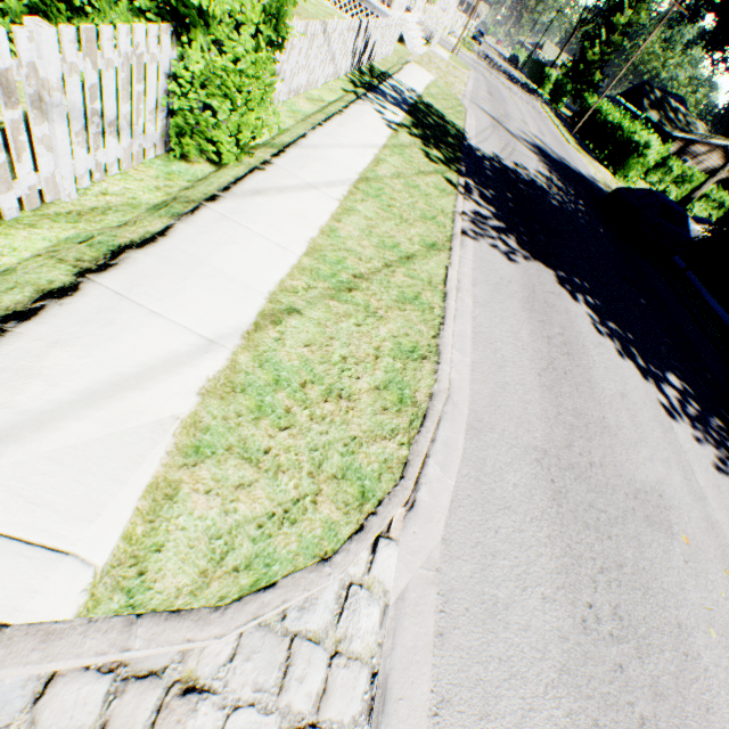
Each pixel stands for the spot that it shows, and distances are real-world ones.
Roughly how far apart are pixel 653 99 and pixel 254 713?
60.7 metres

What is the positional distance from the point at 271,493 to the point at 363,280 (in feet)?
9.32

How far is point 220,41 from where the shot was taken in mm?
4316

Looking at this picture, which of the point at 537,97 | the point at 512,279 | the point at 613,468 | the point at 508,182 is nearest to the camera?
the point at 613,468

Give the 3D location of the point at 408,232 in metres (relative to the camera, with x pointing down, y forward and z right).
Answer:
(-2.11, 5.84, 0.70)

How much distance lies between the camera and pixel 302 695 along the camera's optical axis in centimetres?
198

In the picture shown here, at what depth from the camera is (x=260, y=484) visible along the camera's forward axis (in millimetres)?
2479

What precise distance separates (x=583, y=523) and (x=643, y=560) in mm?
782

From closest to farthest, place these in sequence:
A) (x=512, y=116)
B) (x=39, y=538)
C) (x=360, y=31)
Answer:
(x=39, y=538)
(x=360, y=31)
(x=512, y=116)

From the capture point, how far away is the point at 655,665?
311 centimetres

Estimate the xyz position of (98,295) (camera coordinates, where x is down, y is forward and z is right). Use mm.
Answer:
(-527, 2789, -2035)

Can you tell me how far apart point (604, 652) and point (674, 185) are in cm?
5277

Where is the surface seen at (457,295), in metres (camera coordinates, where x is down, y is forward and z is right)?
(-1.05, 5.57, 1.42)

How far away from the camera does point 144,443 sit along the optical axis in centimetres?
231

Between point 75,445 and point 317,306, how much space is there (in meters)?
2.32

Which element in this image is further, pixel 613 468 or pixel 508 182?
pixel 508 182

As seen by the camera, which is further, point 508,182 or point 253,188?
point 508,182

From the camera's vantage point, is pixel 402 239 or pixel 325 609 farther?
pixel 402 239

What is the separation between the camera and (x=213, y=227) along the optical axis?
386 centimetres

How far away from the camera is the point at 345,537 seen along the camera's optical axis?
8.27ft

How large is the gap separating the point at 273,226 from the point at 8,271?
2471mm

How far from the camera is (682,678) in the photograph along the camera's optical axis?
316 cm

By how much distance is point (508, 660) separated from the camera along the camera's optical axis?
2.59 meters
